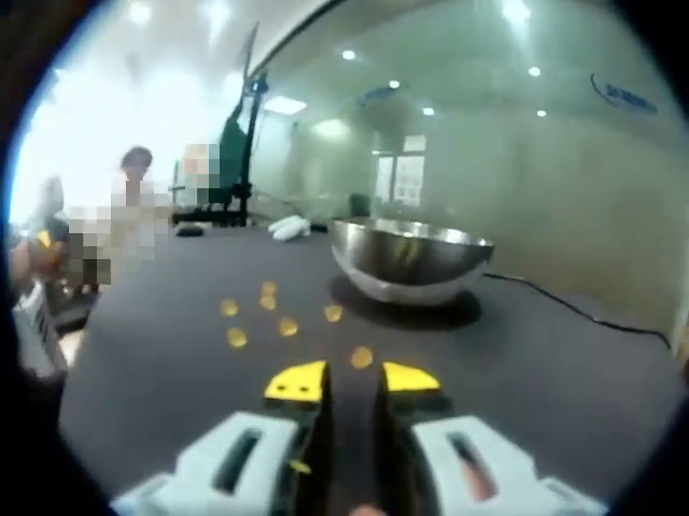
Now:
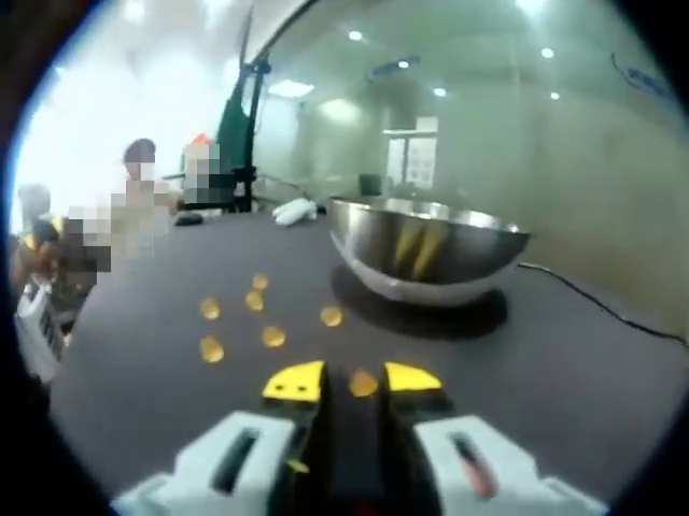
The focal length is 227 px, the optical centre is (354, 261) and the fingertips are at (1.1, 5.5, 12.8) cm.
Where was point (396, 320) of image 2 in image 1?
[385, 316]
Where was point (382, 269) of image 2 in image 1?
[375, 274]
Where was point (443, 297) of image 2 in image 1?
[423, 296]
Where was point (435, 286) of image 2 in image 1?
[417, 287]
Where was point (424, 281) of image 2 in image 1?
[408, 283]
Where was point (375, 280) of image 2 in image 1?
[368, 283]
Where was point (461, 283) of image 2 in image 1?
[436, 284]
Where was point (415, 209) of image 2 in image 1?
[399, 228]
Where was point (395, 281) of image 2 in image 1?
[385, 283]
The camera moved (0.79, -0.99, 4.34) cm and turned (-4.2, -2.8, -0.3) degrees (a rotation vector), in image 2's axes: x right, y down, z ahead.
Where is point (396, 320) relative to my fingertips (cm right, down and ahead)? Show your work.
Match in image 1: (385, 316)
Lens distortion: small
Corrected for the turn = (385, 316) rotated by (4.2, 2.8, 0.3) degrees = (396, 299)
Disparity in y = 299 - 320 = -21 px
Pixels from centre = 299 - 261 = 38 px
Depth = (focal length * move down - pixels from centre * move ahead) / disparity = (227 * (-0.99) - 38 * 4.34) / (-21) = (-224.73 - 164.92) / (-21) = -389.65 / (-21) = 18.6 cm
Right of the camera ≈ 3.6 cm
Down from the camera ≈ 5.1 cm
Offset = (right, down, depth) - fingertips = (3.6, 5.1, 18.6) - (1.1, 5.5, 12.8) = (2.5, -0.4, 5.8) cm
If I closed now, would that point be between the fingertips? no
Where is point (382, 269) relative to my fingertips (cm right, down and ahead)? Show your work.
Match in image 1: (375, 274)
Lens distortion: too large to triangulate
Depth ≈ 15.5 cm
Right of the camera = (x - centre x) * depth / focal length = (382 - 354) * 15.5 / 227 = 1.9 cm
Down from the camera = (y - centre y) * depth / focal length = (269 - 261) * 15.5 / 227 = 0.5 cm
Offset = (right, down, depth) - fingertips = (1.9, 0.5, 15.5) - (1.1, 5.5, 12.8) = (0.8, -5.0, 2.7) cm
If I closed now, would that point be between the fingertips? no
